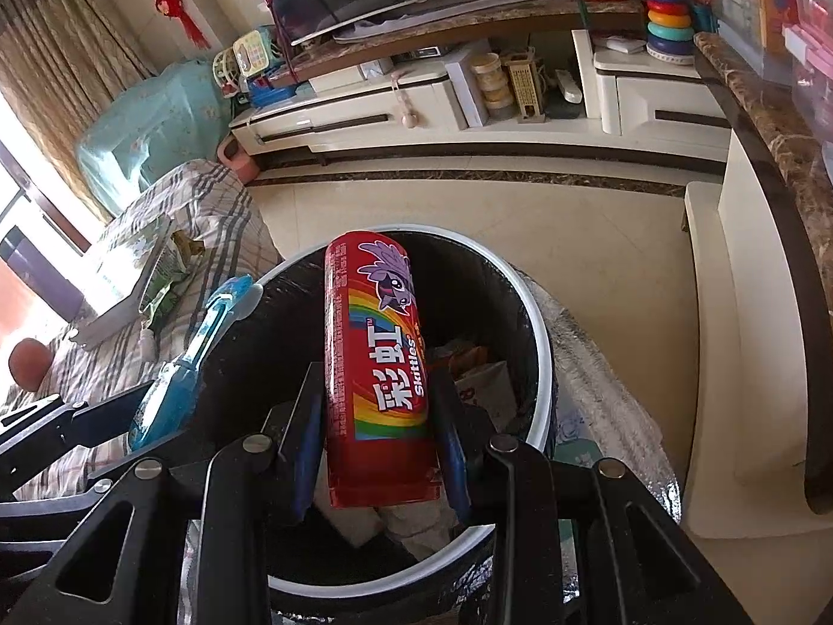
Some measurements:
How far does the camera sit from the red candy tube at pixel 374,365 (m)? The camera is 0.098 meters from the red candy tube at pixel 374,365.
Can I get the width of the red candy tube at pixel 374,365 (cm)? I'd estimate 2.8 centimeters.
